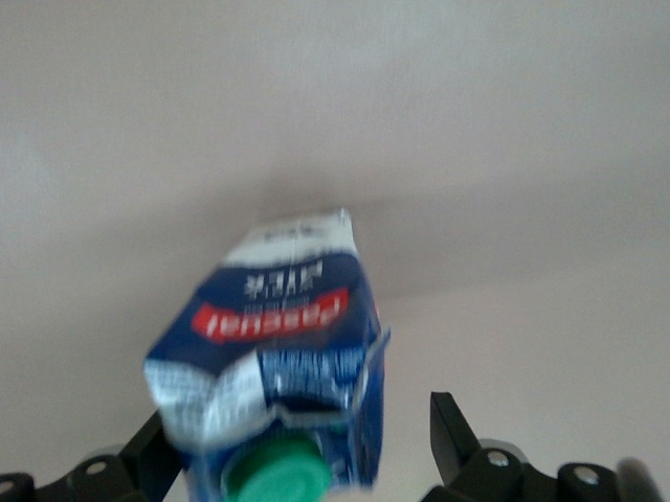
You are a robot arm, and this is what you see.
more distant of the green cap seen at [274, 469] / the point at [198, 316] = point at [198, 316]
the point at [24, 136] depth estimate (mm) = 271
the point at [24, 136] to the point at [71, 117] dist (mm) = 36
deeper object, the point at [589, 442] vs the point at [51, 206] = point at [589, 442]
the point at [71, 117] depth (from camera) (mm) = 268
